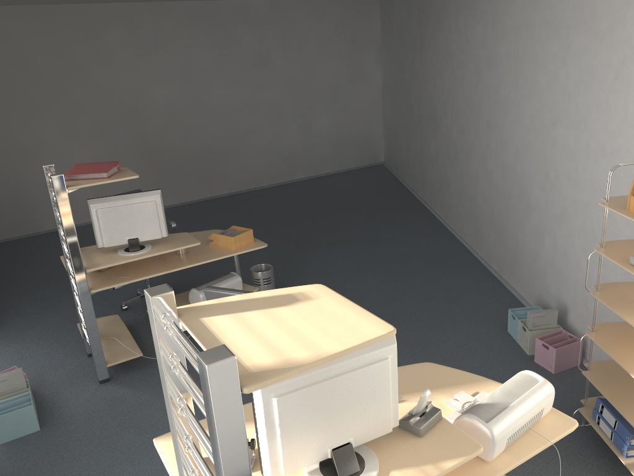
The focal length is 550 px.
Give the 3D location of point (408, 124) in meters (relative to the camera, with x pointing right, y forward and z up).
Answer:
(1.40, 8.44, 1.75)

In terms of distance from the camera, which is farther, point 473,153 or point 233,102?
point 233,102

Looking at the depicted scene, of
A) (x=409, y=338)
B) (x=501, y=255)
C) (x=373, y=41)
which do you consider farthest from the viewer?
(x=373, y=41)

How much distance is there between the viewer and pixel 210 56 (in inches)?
332

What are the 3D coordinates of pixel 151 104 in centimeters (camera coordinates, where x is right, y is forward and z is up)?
(-245, 816, 198)

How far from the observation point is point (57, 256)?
6.83 metres

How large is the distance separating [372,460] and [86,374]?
305 cm

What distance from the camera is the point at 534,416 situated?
214 centimetres

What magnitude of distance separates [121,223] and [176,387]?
2.55 meters

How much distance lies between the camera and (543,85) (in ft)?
13.4

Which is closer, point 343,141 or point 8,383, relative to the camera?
point 8,383

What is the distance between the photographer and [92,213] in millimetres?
3949

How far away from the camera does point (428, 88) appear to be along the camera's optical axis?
7147mm

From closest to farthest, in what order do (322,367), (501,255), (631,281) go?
(322,367) < (631,281) < (501,255)

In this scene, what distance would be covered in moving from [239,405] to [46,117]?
24.2ft

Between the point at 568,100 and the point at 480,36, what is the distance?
1.75m

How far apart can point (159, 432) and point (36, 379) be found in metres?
1.34

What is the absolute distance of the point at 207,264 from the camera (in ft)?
20.3

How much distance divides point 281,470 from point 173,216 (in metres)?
6.80

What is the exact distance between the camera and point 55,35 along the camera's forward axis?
7.29 meters

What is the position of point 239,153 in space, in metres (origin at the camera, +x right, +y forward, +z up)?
(-1.29, 9.08, 1.40)

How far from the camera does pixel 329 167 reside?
10.1 meters

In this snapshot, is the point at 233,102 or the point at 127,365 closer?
the point at 127,365
